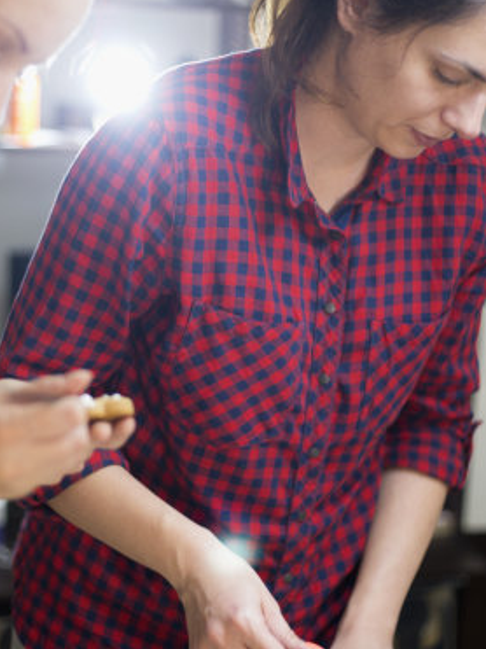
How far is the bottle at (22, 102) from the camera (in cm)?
254.7
